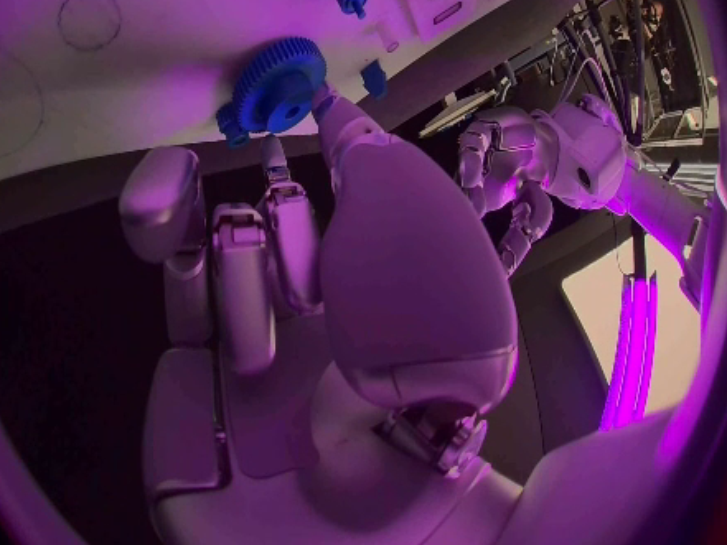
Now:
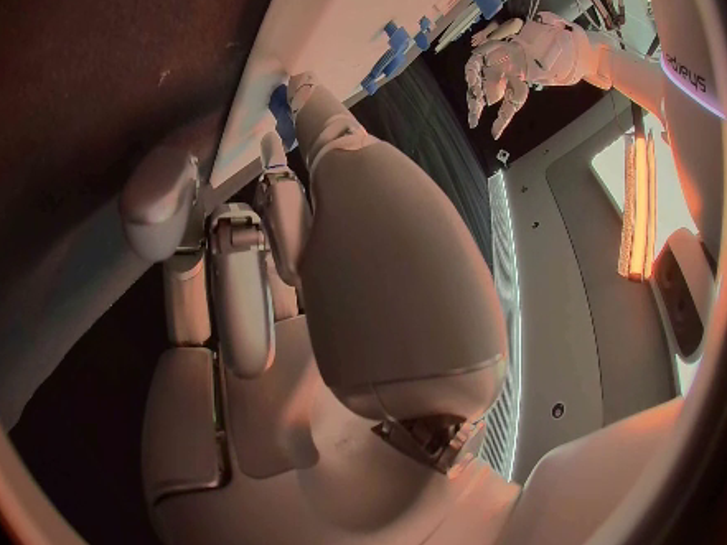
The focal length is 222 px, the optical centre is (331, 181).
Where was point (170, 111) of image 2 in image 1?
moved
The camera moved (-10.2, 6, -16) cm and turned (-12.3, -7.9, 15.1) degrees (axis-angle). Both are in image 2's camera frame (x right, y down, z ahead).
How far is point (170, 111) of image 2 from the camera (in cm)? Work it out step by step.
In image 1: it moved, so can't triangulate
Depth: about 6.8 cm
